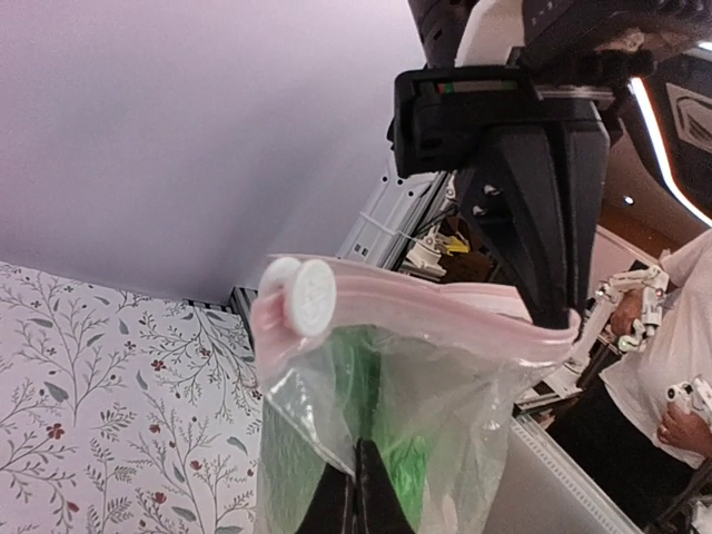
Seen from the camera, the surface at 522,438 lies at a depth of 63.8 centimetres.
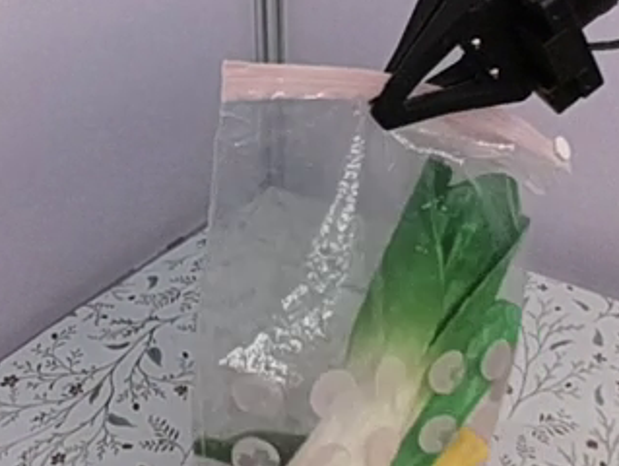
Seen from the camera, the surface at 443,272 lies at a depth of 33.4 centimetres.
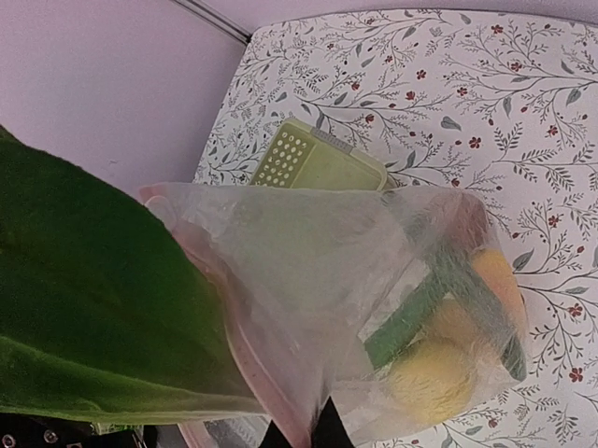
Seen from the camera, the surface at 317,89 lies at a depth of 55.5 centimetres.
